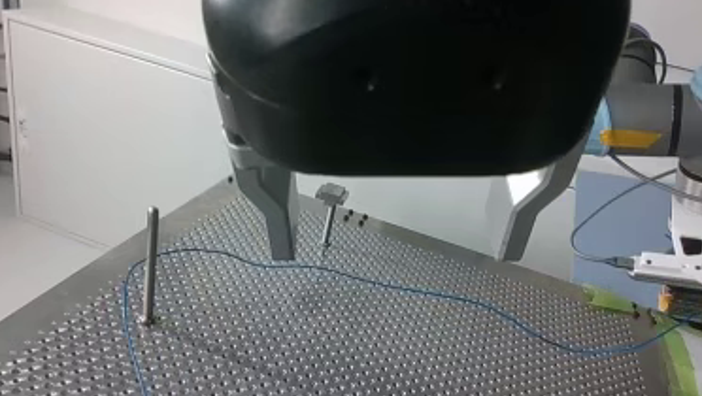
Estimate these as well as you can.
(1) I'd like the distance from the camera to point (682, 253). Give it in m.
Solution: 0.649 m
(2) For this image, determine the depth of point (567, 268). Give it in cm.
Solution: 147.4 cm
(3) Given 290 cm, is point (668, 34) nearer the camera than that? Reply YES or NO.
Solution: YES
